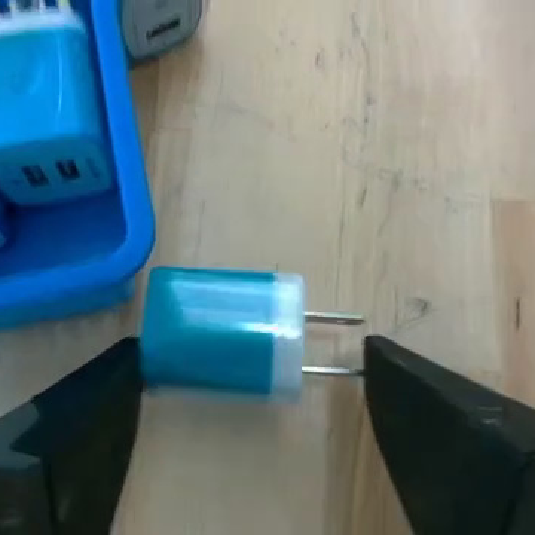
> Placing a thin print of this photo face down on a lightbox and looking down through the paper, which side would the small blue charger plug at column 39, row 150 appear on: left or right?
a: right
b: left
a
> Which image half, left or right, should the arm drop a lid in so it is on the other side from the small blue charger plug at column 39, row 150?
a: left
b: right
b
